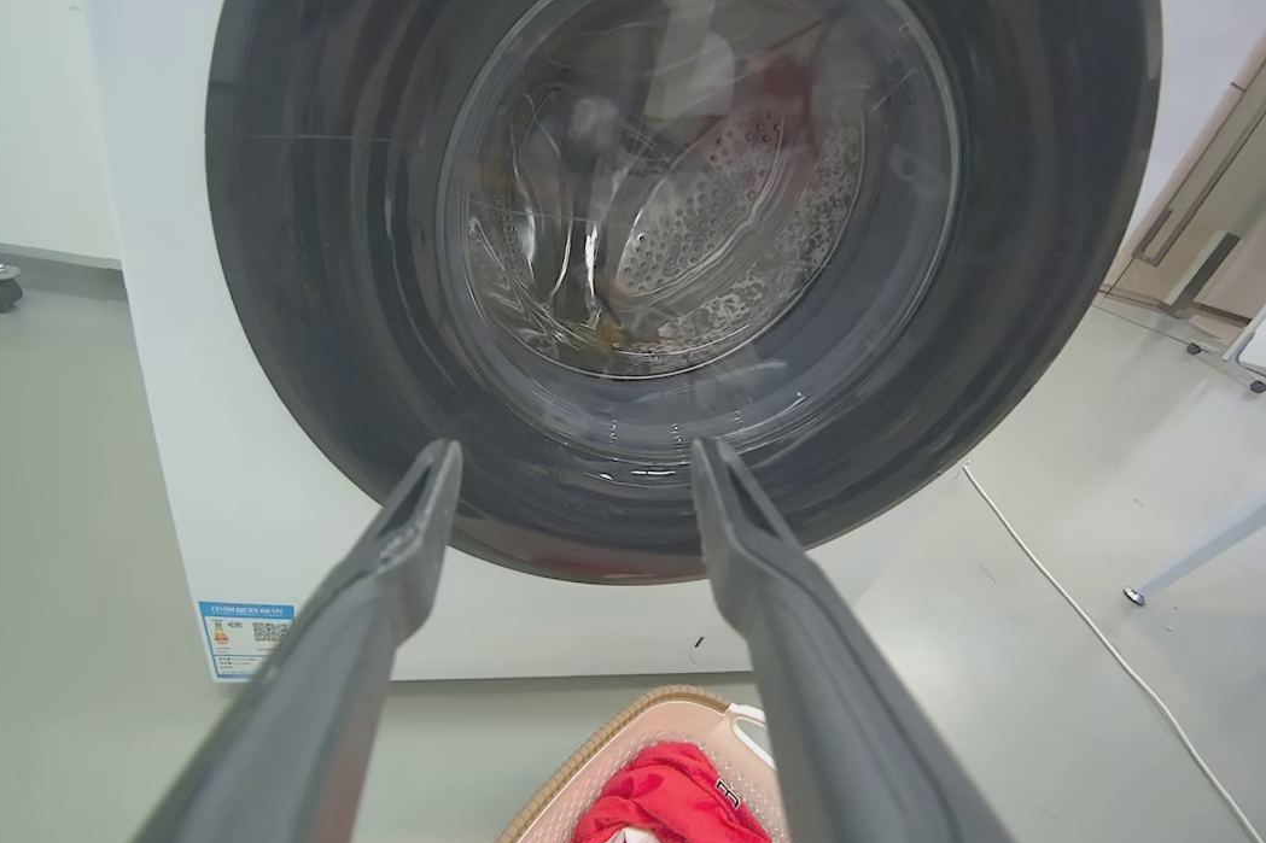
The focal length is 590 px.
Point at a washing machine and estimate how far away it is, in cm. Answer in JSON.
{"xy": [567, 222], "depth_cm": 35.2}
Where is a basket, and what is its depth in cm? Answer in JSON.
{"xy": [681, 713], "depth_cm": 49.2}
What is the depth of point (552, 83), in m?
0.284
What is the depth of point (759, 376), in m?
0.430
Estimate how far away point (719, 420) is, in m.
0.433
